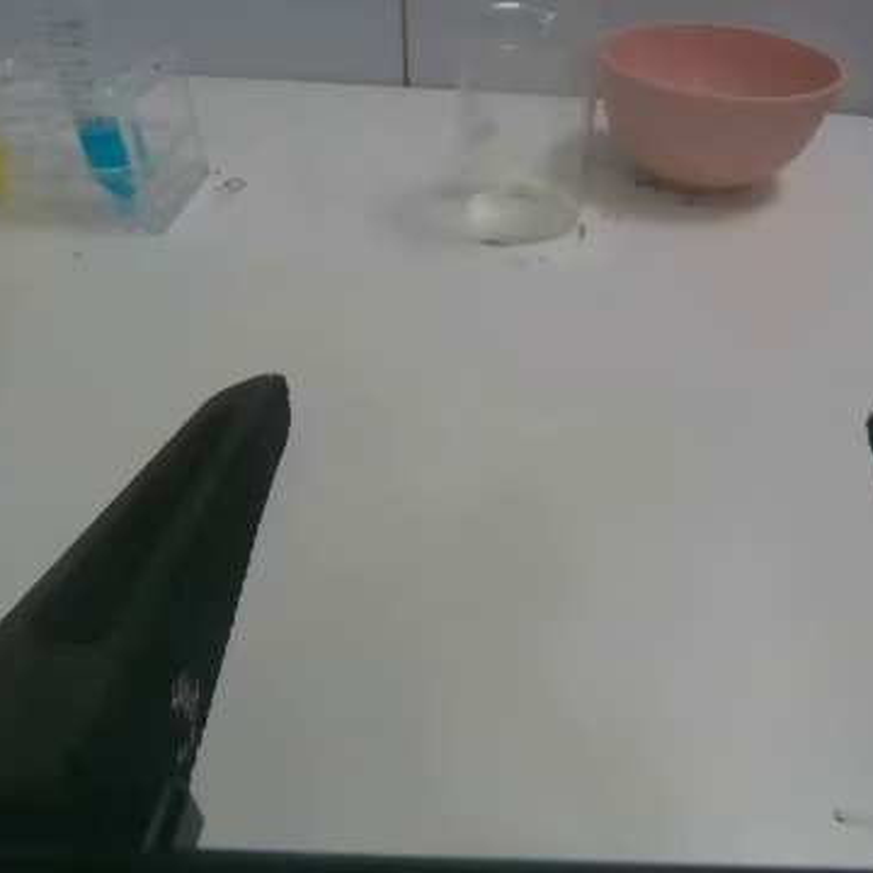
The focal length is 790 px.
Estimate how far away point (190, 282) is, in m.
0.403
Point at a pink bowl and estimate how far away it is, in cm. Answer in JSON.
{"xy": [704, 137], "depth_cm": 44.3}
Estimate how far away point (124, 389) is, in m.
0.339
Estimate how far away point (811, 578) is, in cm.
27.5
